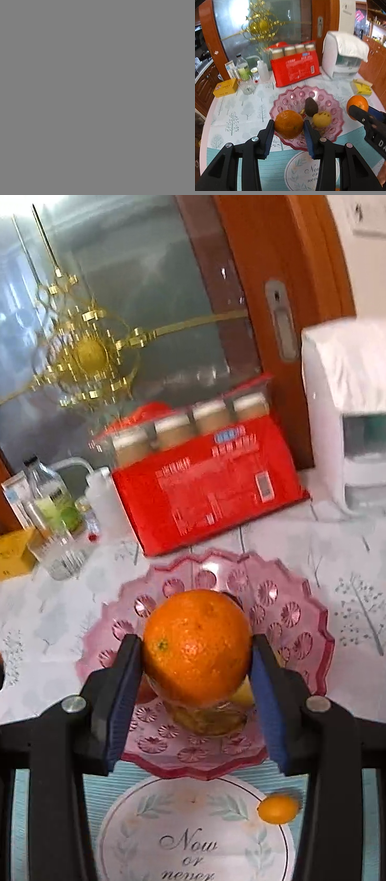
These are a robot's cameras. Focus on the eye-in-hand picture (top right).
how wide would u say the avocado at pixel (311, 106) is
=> The real-world width of the avocado at pixel (311, 106) is close to 57 mm.
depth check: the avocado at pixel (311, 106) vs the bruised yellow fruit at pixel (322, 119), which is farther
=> Of the avocado at pixel (311, 106) and the bruised yellow fruit at pixel (322, 119), the more remote from the camera is the avocado.
